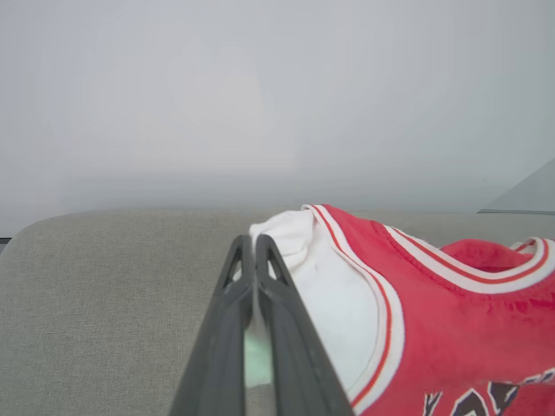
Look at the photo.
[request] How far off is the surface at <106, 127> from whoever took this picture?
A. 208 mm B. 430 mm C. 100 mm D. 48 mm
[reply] B
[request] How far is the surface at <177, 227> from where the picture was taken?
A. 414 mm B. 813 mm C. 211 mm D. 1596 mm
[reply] A
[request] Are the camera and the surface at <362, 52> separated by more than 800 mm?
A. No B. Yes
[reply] A
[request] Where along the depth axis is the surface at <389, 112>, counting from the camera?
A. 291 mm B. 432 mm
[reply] B
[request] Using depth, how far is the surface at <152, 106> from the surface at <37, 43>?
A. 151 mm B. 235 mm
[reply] A
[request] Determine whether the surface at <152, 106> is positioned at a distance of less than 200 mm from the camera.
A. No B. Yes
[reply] A
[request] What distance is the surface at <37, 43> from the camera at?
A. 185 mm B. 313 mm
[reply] B
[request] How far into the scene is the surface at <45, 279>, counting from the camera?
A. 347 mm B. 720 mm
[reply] A
